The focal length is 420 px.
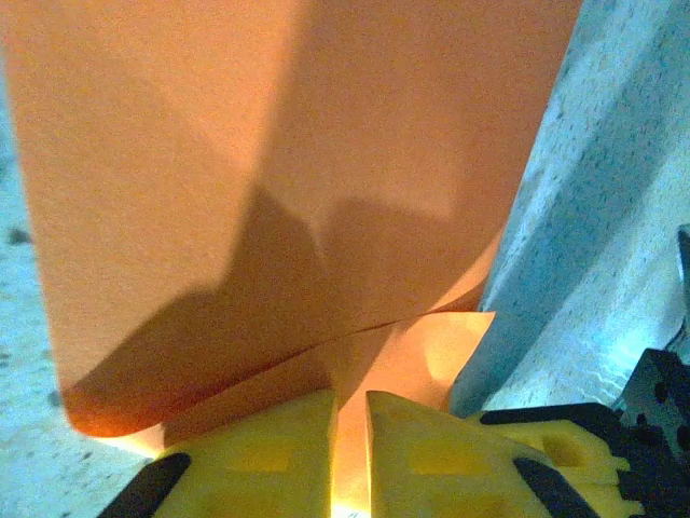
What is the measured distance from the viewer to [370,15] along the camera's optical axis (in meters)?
0.062

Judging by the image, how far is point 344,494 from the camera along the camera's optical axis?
0.372 feet

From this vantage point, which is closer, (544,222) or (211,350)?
(211,350)

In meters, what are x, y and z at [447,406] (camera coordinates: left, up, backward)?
(-0.034, -0.048, -0.137)

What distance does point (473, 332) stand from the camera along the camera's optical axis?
5.01 inches

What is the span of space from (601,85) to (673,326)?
0.430 m

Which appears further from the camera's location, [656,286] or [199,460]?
[656,286]

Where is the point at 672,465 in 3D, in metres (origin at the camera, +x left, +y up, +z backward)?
(-0.086, -0.054, -0.109)

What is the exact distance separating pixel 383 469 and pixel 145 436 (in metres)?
0.037

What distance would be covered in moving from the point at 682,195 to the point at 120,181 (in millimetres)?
305

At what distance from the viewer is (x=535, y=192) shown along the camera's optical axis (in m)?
0.122

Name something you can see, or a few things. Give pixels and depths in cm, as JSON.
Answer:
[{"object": "sheet", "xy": [323, 162], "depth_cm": 6.7}]

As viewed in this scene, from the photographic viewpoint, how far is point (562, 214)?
0.141 meters

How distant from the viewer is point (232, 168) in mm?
58

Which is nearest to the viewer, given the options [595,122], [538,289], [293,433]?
[293,433]

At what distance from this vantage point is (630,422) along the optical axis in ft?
0.460

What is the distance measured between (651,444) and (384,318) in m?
0.091

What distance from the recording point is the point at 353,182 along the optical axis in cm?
7.3
